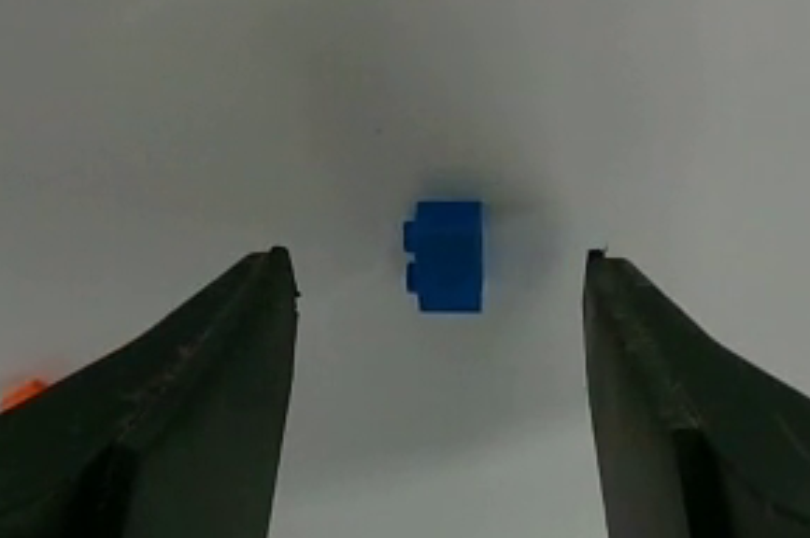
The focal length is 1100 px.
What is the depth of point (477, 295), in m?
0.167
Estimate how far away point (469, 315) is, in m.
0.178
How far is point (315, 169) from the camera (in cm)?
16.3
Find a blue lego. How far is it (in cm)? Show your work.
Location: (447, 231)
Edges: (444, 203), (444, 312)
Span in pixels = 312 - 203 = 109 px
Real span ≈ 1.7 cm
Depth = focal length * real span / span in pixels = 1100 * 1.7 / 109 = 17.2 cm
